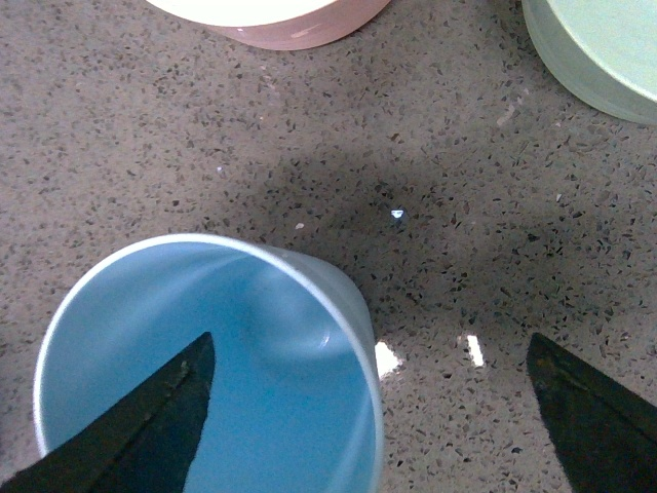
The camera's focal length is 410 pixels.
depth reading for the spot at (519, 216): 144mm
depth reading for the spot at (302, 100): 156mm
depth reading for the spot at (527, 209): 144mm
